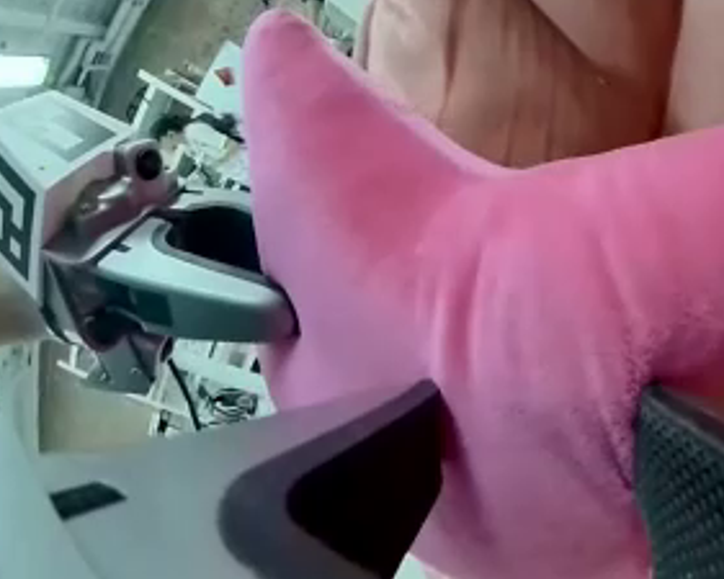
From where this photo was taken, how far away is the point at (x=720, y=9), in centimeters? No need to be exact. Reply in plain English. The point at (x=720, y=9) appears at a camera distance of 8 centimeters.
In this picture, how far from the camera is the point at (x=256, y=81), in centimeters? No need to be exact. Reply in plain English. The depth of the point at (x=256, y=81) is 16 centimeters.
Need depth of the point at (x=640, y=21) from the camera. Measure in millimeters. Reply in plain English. The point at (x=640, y=21) has a depth from the camera of 120 millimeters.
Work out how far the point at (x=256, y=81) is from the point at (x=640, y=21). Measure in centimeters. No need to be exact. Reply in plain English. A string stretched from the point at (x=256, y=81) to the point at (x=640, y=21) would measure 18 centimeters.
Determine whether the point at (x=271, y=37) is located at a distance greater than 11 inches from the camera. No
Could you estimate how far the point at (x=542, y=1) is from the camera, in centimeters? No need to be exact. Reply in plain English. The z-distance from the camera to the point at (x=542, y=1) is 15 centimeters.
